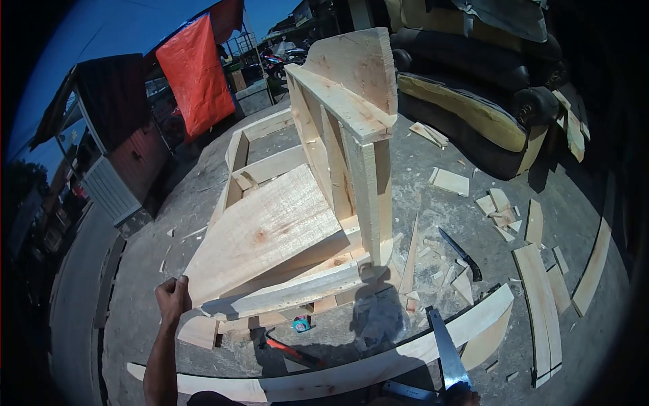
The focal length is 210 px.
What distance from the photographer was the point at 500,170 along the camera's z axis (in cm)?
81.1

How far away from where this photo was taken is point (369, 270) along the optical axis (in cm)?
58.5

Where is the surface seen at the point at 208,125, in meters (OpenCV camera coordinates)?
(-1.426, -1.039, 2.179)

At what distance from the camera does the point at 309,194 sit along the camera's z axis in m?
0.401

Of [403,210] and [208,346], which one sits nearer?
[208,346]

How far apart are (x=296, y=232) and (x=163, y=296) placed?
35.2cm

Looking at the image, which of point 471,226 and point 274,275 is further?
point 471,226

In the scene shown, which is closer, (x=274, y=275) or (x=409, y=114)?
(x=274, y=275)

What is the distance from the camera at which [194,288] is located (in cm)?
38.5

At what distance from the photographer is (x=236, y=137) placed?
1.647 m

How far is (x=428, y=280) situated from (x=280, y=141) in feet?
4.966

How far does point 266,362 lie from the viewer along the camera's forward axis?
58.6cm

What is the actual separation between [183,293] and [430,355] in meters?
0.704

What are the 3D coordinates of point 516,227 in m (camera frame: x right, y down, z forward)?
(0.886, 0.088, 0.626)

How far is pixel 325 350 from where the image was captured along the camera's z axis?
597 millimetres

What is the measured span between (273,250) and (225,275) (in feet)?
0.404

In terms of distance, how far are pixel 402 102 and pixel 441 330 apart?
1.561 meters

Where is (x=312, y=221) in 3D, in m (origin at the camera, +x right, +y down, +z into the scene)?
(-0.019, 0.027, 0.404)

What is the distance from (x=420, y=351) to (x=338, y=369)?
268 millimetres

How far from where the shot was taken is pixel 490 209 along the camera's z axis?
0.739m

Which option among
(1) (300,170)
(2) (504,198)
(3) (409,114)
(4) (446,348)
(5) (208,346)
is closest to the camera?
(1) (300,170)

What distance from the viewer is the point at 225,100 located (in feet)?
7.033

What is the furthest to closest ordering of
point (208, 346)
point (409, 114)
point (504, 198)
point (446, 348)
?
point (409, 114), point (504, 198), point (208, 346), point (446, 348)
